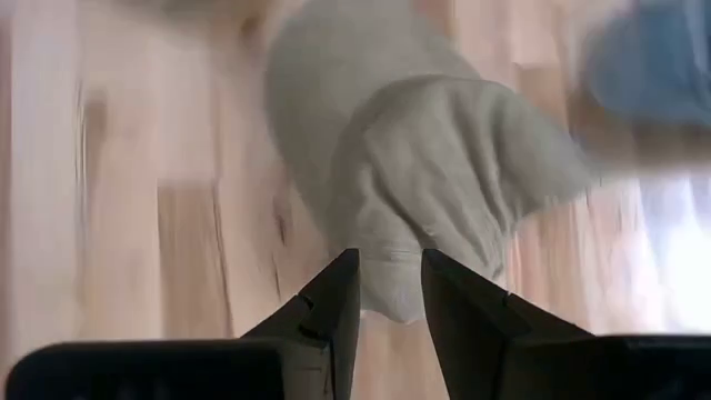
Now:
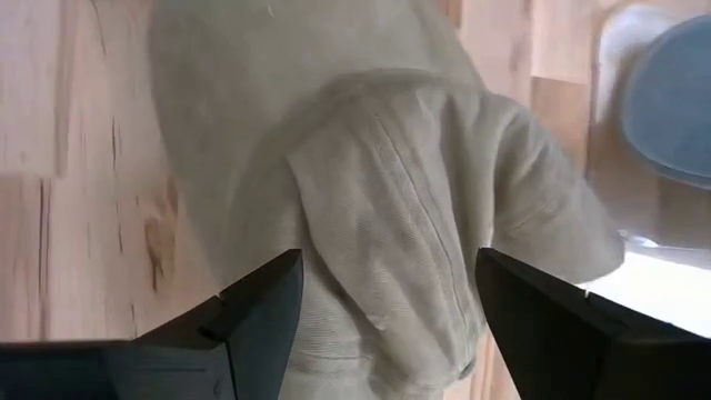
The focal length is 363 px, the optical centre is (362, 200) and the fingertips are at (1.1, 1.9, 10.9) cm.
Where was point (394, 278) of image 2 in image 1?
[436, 200]
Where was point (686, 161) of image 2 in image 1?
[645, 109]
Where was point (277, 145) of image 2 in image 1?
[353, 130]
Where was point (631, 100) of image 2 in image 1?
[595, 71]
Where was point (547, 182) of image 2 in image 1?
[527, 134]
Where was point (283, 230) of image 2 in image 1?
[363, 181]
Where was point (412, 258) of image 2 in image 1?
[445, 187]
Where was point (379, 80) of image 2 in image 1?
[408, 84]
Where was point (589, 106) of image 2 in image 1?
[563, 79]
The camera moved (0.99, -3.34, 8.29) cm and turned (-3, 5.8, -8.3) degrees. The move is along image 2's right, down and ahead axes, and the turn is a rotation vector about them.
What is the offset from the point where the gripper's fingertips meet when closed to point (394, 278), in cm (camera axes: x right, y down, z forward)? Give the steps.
In image 1: (436, 200)
Lens distortion: small
With the camera's turn undone = (436, 200) rotated by (3, -5.8, 8.3) degrees = (399, 189)
Shift in y = 189 − 278 = -89 px
Pixels from centre = 189 − 200 = -11 px
Depth = (focal length × move down − pixels from centre × move ahead) / shift = (363 × (-3.34) − (-11) × 8.29) / (-89) = (-1212.42 − (-91.19)) / (-89) = -1121.23 / (-89) = 12.6 cm
Right of the camera = (x − centre x) × depth / focal length = (394 − 362) × 12.6 / 363 = 1.1 cm
Down from the camera = (y − centre y) × depth / focal length = (278 − 200) × 12.6 / 363 = 2.7 cm
Offset = (right, down, depth) − fingertips = (1.1, 2.7, 12.6) − (1.1, 1.9, 10.9) = (0.0, 0.8, 1.7) cm
Between the fingers? maybe
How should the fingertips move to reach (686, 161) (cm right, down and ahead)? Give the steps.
In image 1: (645, 109)
Lens distortion: small
With the camera's turn undone = (645, 109) rotated by (3, -5.8, 8.3) degrees = (603, 133)
Shift in x = 603 − 686 = -83 px
Pixels from centre = 603 − 362 = 241 px
Depth = (focal length × move right − pixels from centre × move ahead) / shift = (363 × 0.99 − 241 × 8.29) / (-83) = (359.37 − 1997.89) / (-83) = -1638.52 / (-83) = 19.7 cm
Right of the camera ≈ 17.8 cm
Down from the camera ≈ -2.2 cm
Offset = (right, down, depth) − fingertips = (17.8, -2.2, 19.7) − (1.1, 1.9, 10.9) = (16.7, -4.1, 8.8) cm
Between the fingers? no
